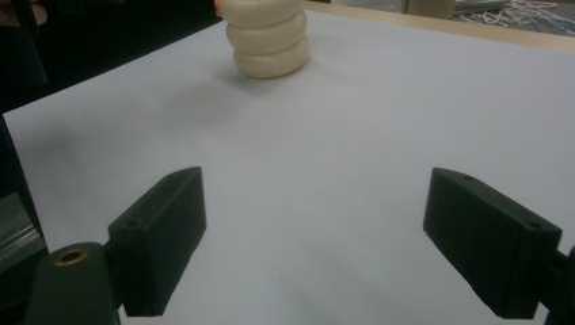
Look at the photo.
Measured from the camera, is point <308, 122> farther than point <308, 198>? Write 1 for yes and 0 for no.
1
Measured from the camera, is the cup at <269, 37> farther than point <33, 109>? Write 1 for yes and 0 for no.
0
Measured from the camera, is point <91, 178> farther than point <274, 67>? Write 1 for yes and 0 for no.
0
I want to know how far point <33, 109> is from point <91, 178>. [inches] Tell me briefly.
From point <33, 109> to point <91, 178> it is 9.3 inches.
Tell me the distance from the viewpoint to point <185, 132>. [inches] Tell me briefly.
The distance between the lens and point <185, 132> is 12.7 inches.
Report the depth value at point <384, 84>. [inches] Tell me briefly.
In this image, the depth of point <384, 84> is roughly 13.0 inches.
